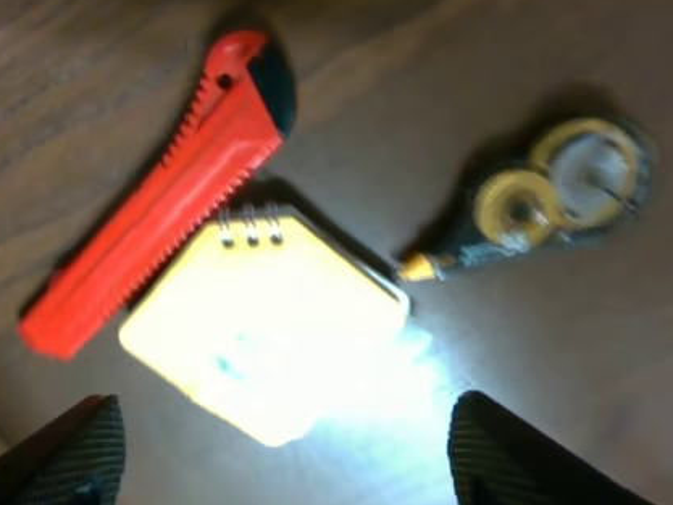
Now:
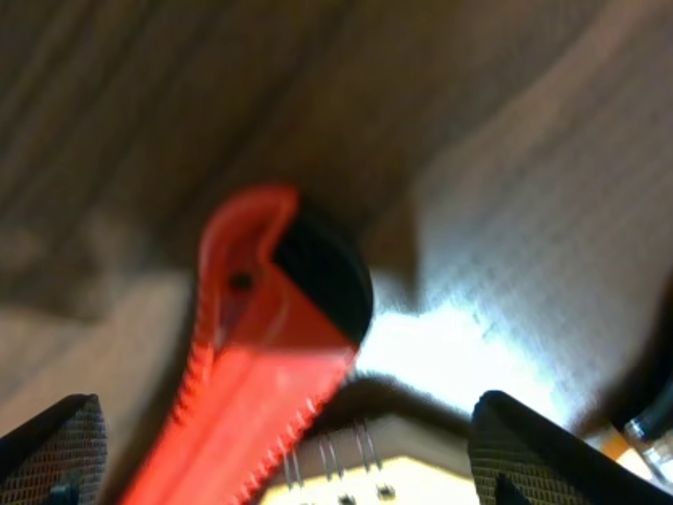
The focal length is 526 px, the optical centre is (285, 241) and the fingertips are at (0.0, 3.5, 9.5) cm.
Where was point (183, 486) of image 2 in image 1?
[157, 207]
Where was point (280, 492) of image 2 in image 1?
[214, 228]
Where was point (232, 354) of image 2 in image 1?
[209, 126]
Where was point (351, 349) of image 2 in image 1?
[280, 141]
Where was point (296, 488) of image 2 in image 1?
[224, 228]
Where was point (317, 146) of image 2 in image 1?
[284, 25]
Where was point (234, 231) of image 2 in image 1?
[229, 51]
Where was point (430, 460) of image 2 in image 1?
[307, 226]
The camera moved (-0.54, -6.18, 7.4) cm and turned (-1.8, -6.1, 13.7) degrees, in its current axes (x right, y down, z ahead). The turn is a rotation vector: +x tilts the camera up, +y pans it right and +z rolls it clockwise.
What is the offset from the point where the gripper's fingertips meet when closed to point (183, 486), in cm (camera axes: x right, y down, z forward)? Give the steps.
Match in image 1: (157, 207)
Lens distortion: small
With the camera's turn undone = (157, 207) rotated by (1.8, 6.1, -13.7) degrees = (208, 216)
Parallax in y = 216 − 486 = -270 px
Pixels from centre = 216 − 241 = -25 px
Depth = (focal length × move down − pixels from centre × move ahead) ÷ parallax = (526 × (-6.18) − (-25) × 7.4) ÷ (-270) = (-3250.68 − (-185)) ÷ (-270) = -3065.68 ÷ (-270) = 11.4 cm
Right of the camera = (x − centre x) × depth ÷ focal length = (183 − 285) × 11.4 ÷ 526 = -2.2 cm
Down from the camera = (y − centre y) × depth ÷ focal length = (486 − 241) × 11.4 ÷ 526 = 5.3 cm
Offset = (right, down, depth) − fingertips = (-2.2, 5.3, 11.4) − (0.0, 3.5, 9.5) = (-2.2, 1.8, 1.9) cm
Between the fingers? no
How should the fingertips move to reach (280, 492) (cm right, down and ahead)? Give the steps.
Match in image 1: (214, 228)
Lens distortion: small
With the camera's turn undone = (214, 228) rotated by (1.8, 6.1, -13.7) degrees = (267, 222)
Parallax in y = 222 − 492 = -270 px
Pixels from centre = 222 − 241 = -19 px
Depth = (focal length × move down − pixels from centre × move ahead) ÷ parallax = (526 × (-6.18) − (-19) × 7.4) ÷ (-270) = (-3250.68 − (-140.6)) ÷ (-270) = -3110.08 ÷ (-270) = 11.5 cm
Right of the camera = (x − centre x) × depth ÷ focal length = (280 − 285) × 11.5 ÷ 526 = -0.1 cm
Down from the camera = (y − centre y) × depth ÷ focal length = (492 − 241) × 11.5 ÷ 526 = 5.5 cm
Offset = (right, down, depth) − fingertips = (-0.1, 5.5, 11.5) − (0.0, 3.5, 9.5) = (-0.1, 2.0, 2.0) cm
Between the fingers? no
